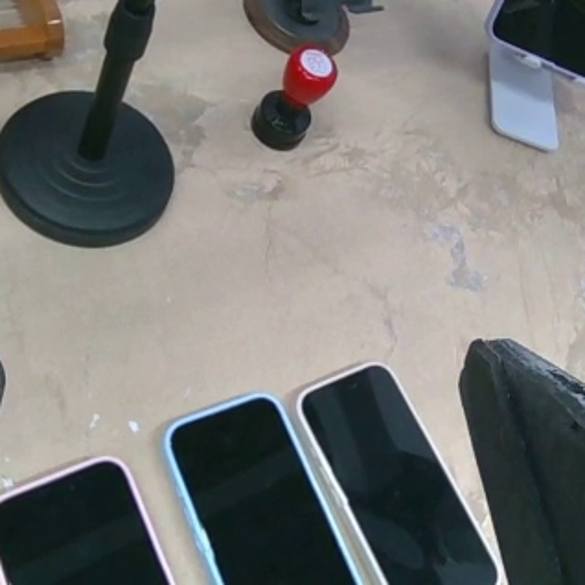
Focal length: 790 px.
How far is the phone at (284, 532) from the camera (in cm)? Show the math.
Physical size: about 7.3 cm
Endpoints: (209, 563), (330, 515)
Apparent size = sqrt((330 - 209)^2 + (563 - 515)^2) = 130 px
Distance = focal length * physical size / apparent size = 790 * 7.3 / 130 = 44.4 cm
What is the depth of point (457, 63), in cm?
71.1
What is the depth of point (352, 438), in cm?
46.8
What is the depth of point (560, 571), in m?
0.111
